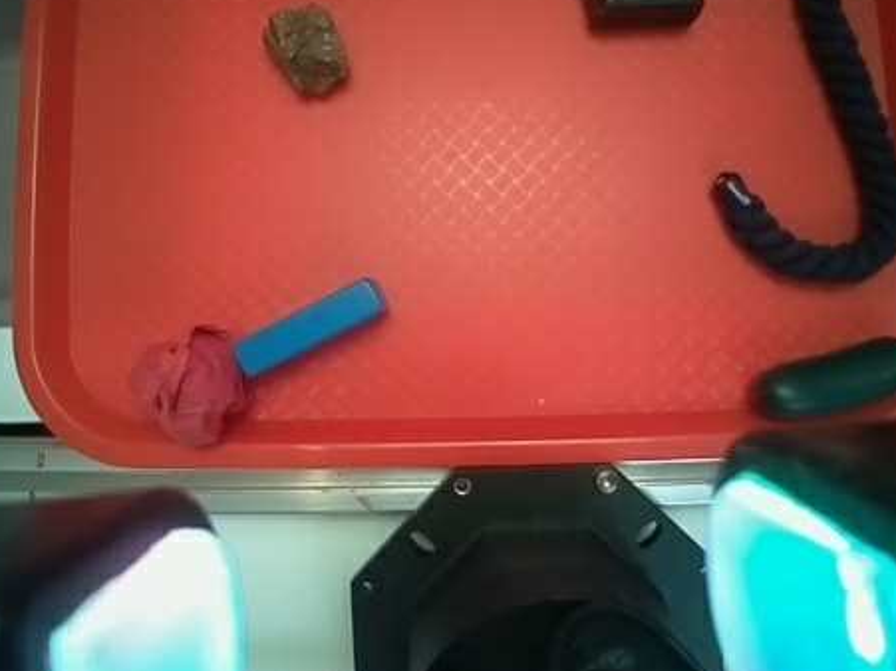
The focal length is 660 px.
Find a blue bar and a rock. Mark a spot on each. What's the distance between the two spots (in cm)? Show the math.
Blue bar: pixel (310, 330), depth ≈ 27.1 cm
Rock: pixel (306, 48), depth ≈ 28.2 cm
Offset across the image ≈ 12.2 cm
Depth offset = 28.2 - 27.1 = 1.1 cm
Total distance = √(offset across the image² + depth offset²) = √(12.2² + 1.1²) = 12.2 cm
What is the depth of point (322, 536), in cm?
28.3
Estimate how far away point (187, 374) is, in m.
0.262
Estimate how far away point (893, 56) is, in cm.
29.9
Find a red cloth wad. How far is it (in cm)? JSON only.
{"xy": [187, 382], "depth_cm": 26.1}
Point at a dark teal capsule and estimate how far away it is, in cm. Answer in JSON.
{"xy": [841, 378], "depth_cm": 27.7}
